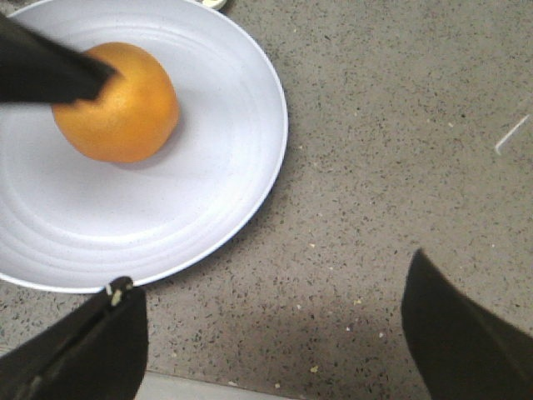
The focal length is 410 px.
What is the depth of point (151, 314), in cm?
24.0
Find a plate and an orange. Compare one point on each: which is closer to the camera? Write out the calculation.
Plate: at (86, 222), depth ≈ 25.7 cm
Orange: at (121, 127), depth ≈ 23.2 cm
Comparison: 23.2 < 25.7
Answer: orange
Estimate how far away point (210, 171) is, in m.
0.28
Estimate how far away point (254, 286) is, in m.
0.25
